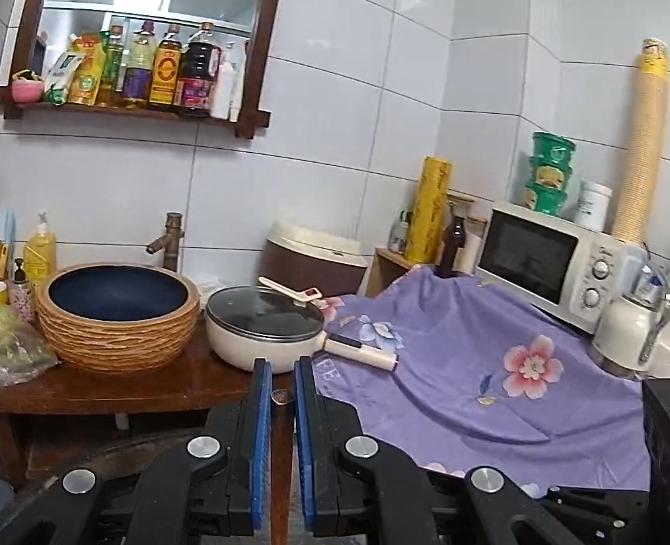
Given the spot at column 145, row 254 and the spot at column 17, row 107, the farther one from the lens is the spot at column 145, row 254.
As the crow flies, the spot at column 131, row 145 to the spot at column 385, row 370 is 35 inches.
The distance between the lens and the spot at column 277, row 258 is 43 inches.
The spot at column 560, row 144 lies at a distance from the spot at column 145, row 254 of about 49 inches.
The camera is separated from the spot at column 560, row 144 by 40 inches.
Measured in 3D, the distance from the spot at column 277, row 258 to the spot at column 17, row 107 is 32 inches.
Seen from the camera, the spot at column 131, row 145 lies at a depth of 38 inches.
